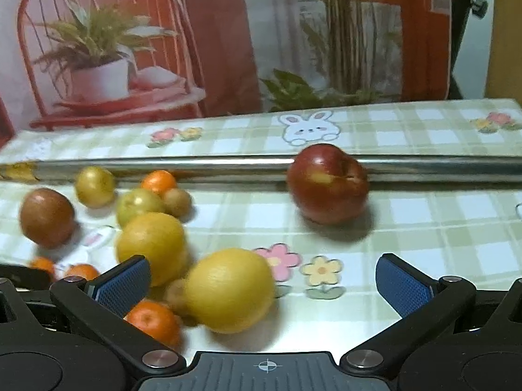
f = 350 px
Question: How far should the jaws open to grab the red apple-like fruit seen at (327, 183)?
Answer: About 2.5 in

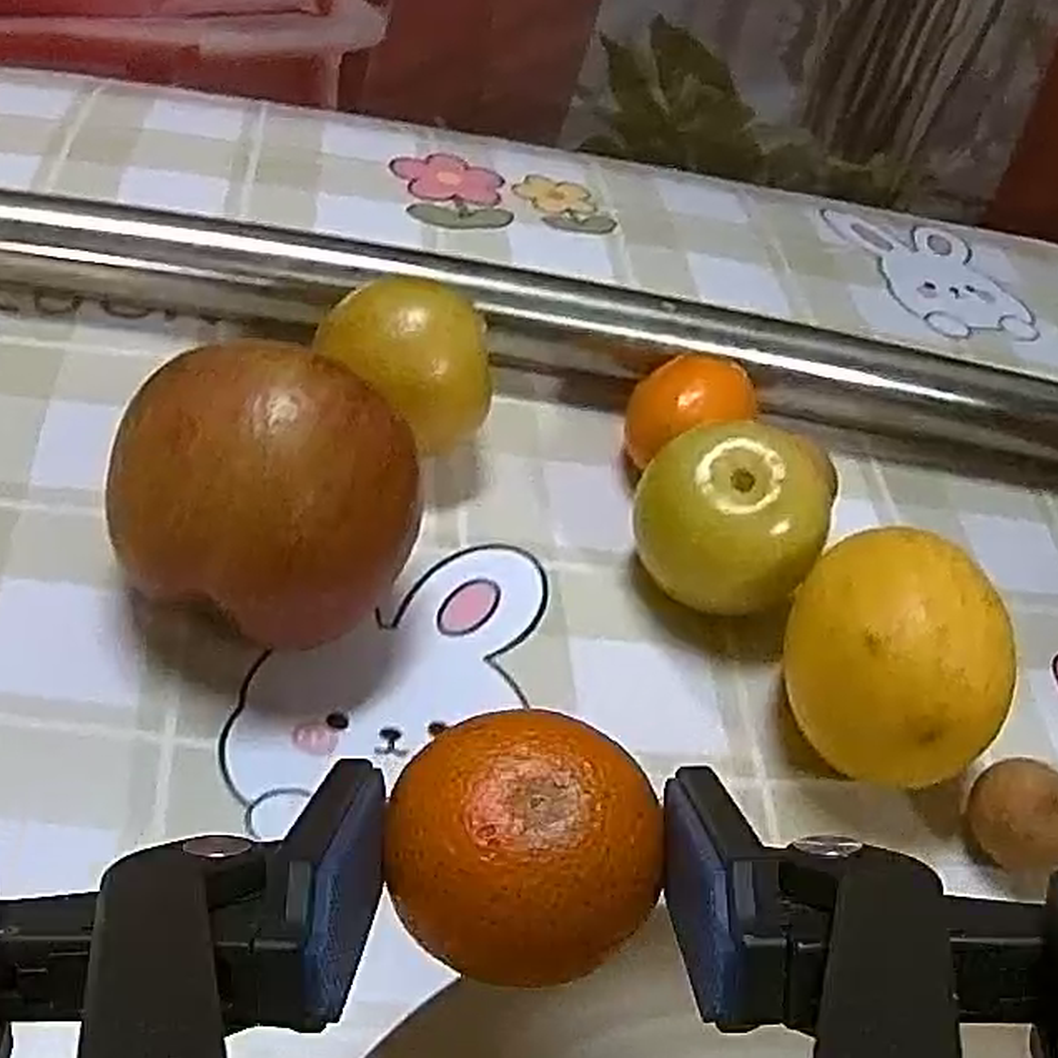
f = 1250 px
Question: How far should the jaws open to grab the green apple seen at (729, 501)?
Answer: About 1.8 in

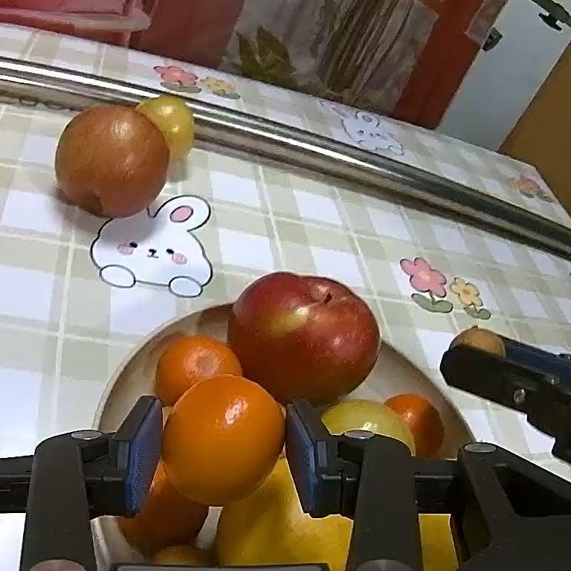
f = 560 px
Question: How far should the jaws open to grab the brownish-red round fruit seen at (113, 156)?
Answer: About 2.5 in

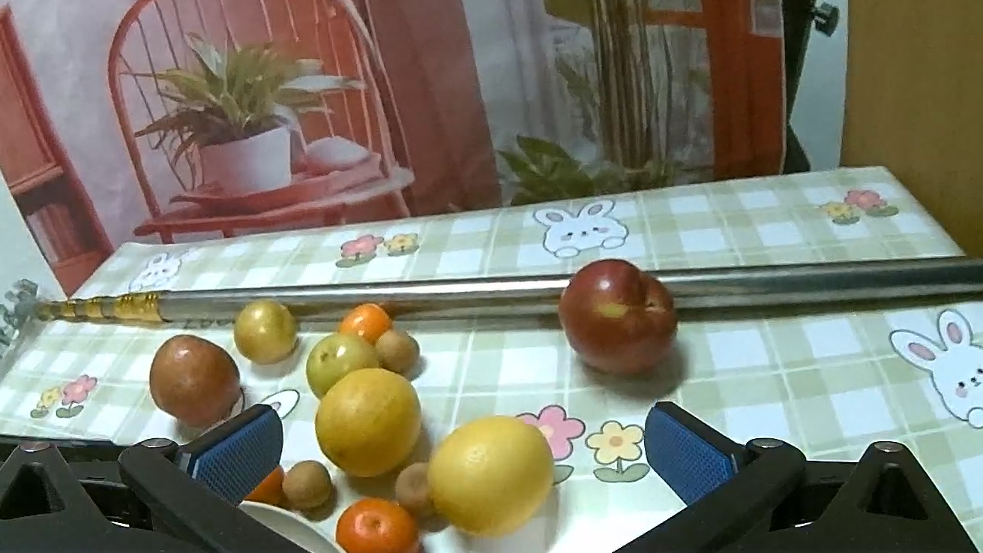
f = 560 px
Question: How far should the jaws open to grab the yellow fruit seen at (490, 471)?
Answer: About 2.3 in

